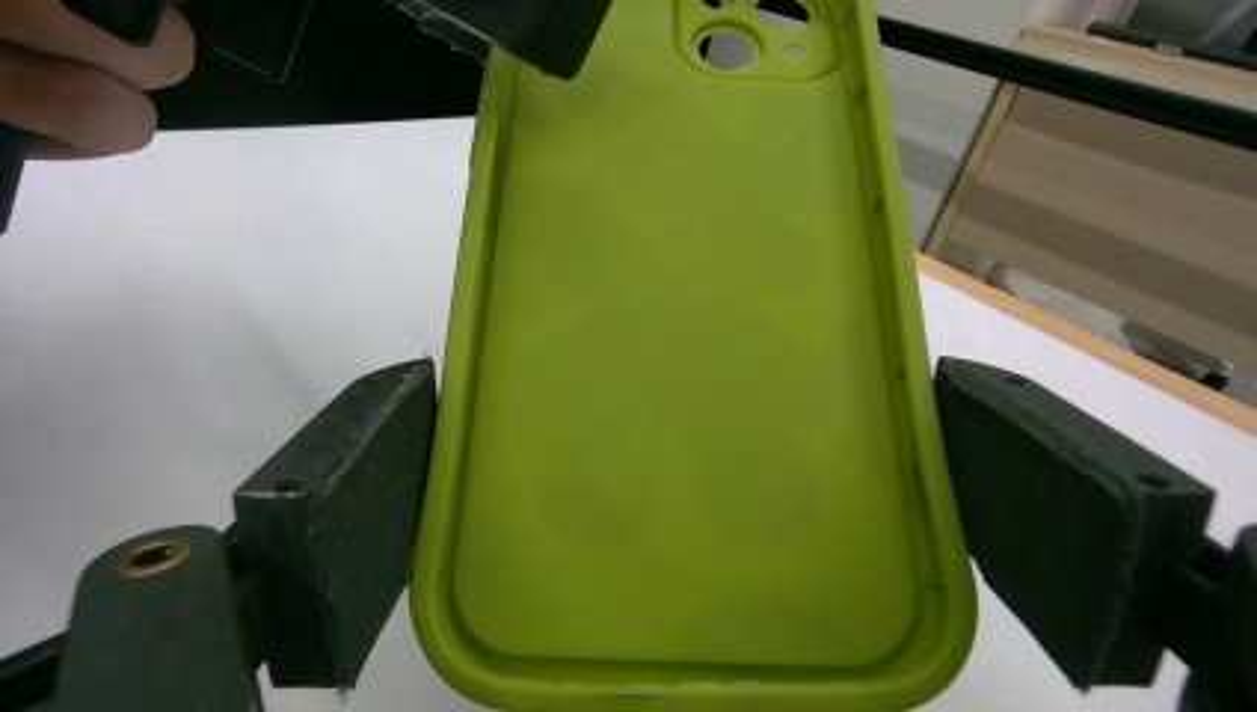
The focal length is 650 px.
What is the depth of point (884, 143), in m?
0.107
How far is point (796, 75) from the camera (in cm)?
12.9
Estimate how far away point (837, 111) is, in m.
0.123
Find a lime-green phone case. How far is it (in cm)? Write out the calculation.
Location: (692, 547)
Endpoints: (449, 354), (926, 354)
Apparent span = 926 − 449 = 477 px
True span ≈ 6.7 cm
Depth = focal length × true span ÷ apparent span = 650 × 6.7 ÷ 477 = 9.1 cm
